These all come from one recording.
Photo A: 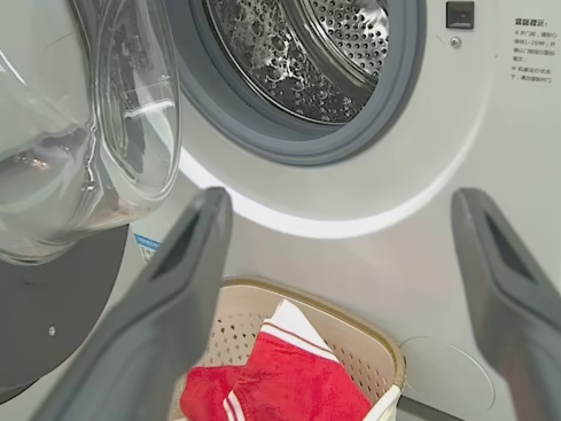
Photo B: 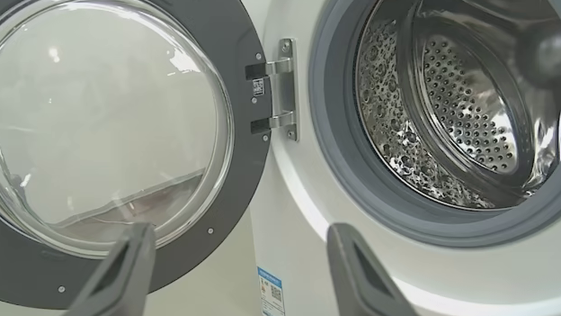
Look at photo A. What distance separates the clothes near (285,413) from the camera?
0.496 m.
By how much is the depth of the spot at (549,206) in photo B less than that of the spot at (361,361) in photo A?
0.153 m.
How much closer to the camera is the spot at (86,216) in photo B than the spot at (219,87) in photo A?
0.115 m.
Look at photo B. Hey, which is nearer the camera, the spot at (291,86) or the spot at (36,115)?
The spot at (36,115).
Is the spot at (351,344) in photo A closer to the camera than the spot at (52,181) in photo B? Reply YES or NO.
NO.
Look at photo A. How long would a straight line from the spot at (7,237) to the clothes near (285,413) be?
0.274 m.
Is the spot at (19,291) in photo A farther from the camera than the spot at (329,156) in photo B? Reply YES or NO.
NO.
